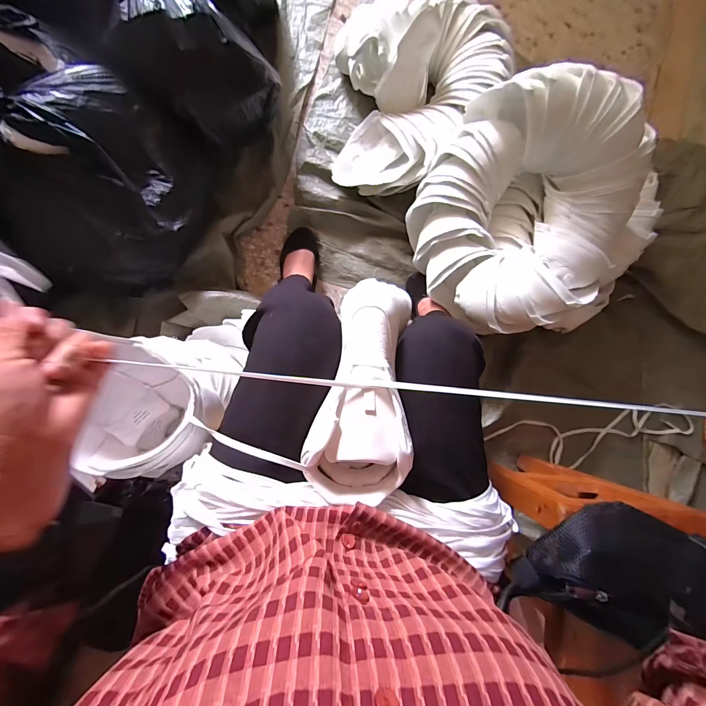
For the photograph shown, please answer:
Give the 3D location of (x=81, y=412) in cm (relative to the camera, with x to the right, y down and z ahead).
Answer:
(-22.0, 4.8, 27.4)

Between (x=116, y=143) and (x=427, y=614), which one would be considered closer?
(x=427, y=614)

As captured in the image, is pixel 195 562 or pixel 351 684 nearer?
pixel 351 684

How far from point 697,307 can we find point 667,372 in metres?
0.21

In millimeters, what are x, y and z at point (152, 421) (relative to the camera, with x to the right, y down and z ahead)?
(-307, 105, 516)

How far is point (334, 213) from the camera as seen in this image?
85.5cm

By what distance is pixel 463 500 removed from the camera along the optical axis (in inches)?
14.83

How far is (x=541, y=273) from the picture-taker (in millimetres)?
676

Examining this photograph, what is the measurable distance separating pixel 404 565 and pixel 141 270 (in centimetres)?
71.5

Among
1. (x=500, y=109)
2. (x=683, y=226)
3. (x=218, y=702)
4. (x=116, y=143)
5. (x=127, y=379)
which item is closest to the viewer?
(x=218, y=702)

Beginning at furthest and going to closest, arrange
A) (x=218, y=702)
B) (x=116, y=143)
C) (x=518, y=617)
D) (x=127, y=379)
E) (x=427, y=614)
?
(x=518, y=617) > (x=116, y=143) > (x=127, y=379) > (x=427, y=614) > (x=218, y=702)

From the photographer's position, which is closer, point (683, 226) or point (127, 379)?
point (127, 379)

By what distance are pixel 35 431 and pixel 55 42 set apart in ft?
2.88

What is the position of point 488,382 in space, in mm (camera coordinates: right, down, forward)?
(353, 77, 877)

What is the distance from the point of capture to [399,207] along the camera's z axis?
0.88 metres

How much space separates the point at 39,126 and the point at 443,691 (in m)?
0.88

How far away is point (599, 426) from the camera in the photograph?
0.90 meters

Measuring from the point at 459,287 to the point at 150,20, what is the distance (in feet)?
2.48

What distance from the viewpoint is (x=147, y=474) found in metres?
0.49

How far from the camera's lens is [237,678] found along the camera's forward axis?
17.3 centimetres

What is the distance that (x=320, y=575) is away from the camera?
23.5cm

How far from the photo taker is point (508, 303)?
702mm

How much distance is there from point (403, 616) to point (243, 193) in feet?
3.02
